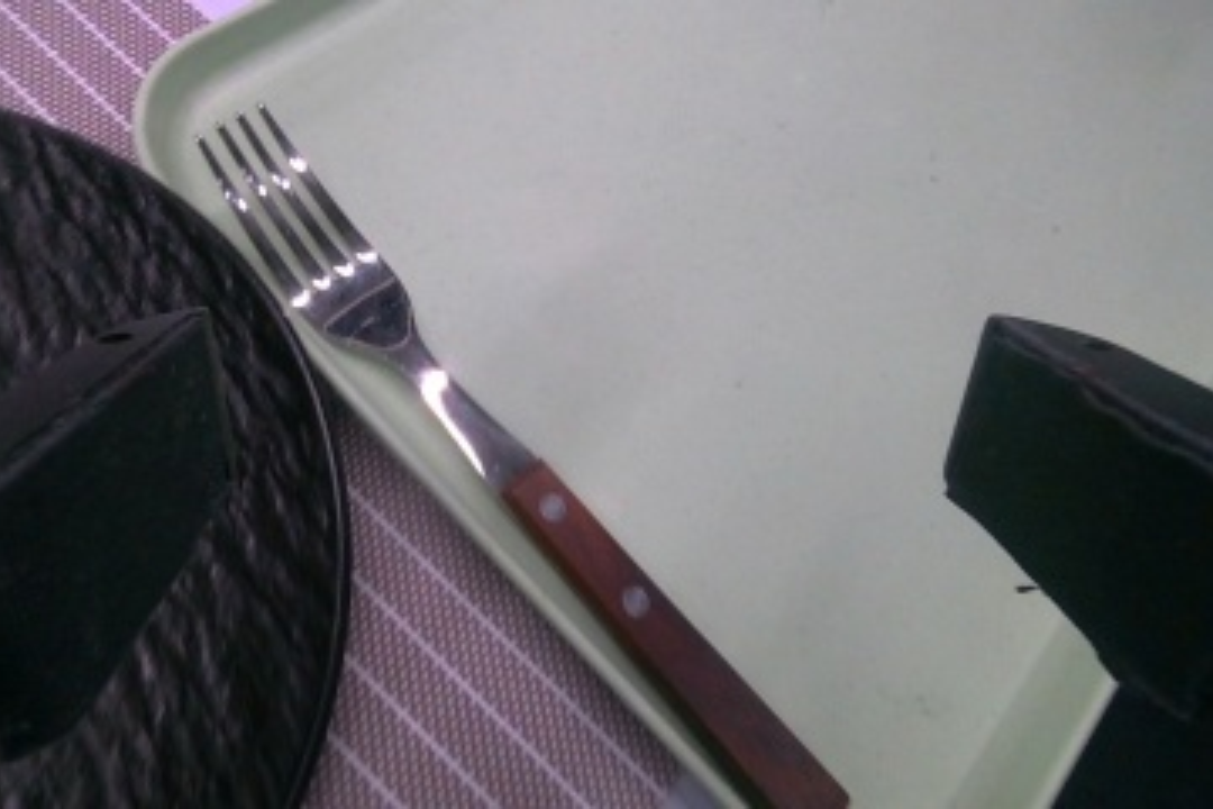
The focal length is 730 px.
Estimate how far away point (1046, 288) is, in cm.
22.0
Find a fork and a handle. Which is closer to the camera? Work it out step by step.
Fork: at (331, 278), depth ~ 17.7 cm
Handle: at (780, 776), depth ~ 15.1 cm
Compare the depths: 15.1 < 17.7
Closer: handle
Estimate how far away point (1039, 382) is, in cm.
7.6
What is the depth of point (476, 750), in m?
0.15
